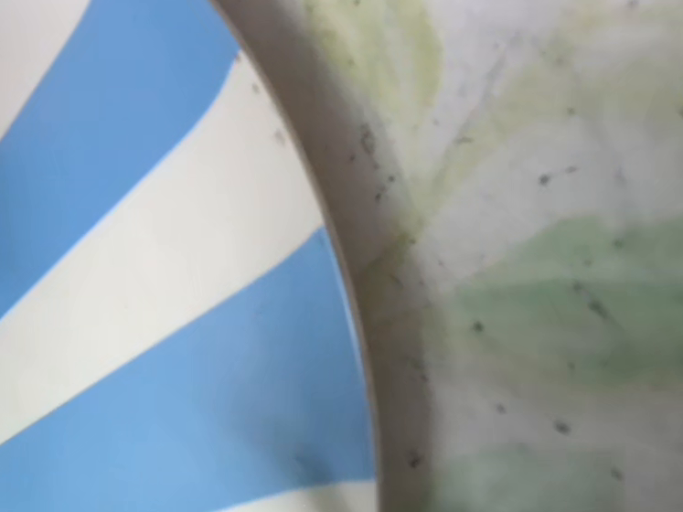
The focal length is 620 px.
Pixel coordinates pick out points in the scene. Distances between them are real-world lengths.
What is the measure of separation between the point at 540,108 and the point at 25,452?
163mm

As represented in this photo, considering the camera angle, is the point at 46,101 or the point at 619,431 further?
the point at 46,101

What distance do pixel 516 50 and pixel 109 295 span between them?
0.322ft

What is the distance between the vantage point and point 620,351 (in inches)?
3.28

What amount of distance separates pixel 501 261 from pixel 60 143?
101 mm

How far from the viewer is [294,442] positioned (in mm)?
111

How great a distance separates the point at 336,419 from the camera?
0.104 m

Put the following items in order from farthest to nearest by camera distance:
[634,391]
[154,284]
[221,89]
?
[154,284] > [221,89] > [634,391]

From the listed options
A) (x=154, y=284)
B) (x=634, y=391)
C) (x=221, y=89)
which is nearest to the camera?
(x=634, y=391)

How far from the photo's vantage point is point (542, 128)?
83 millimetres

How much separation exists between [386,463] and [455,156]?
0.165ft

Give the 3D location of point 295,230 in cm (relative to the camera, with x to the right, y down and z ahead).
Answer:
(-0.8, -0.4, 10.1)

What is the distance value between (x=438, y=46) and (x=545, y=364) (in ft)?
0.145

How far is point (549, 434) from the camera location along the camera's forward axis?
0.091 metres

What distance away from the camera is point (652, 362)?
0.267 feet

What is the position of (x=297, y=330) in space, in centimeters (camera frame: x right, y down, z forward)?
(-0.8, 1.2, 10.5)

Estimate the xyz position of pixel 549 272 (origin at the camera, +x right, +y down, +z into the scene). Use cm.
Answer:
(2.8, 0.2, 8.6)

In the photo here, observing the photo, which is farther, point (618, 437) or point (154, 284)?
point (154, 284)

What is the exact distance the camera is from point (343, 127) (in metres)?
0.099

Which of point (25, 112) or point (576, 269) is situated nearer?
point (576, 269)

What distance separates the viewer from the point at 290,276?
0.104 metres

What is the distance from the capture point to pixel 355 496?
10.4 cm

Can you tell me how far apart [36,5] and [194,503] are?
0.108 meters
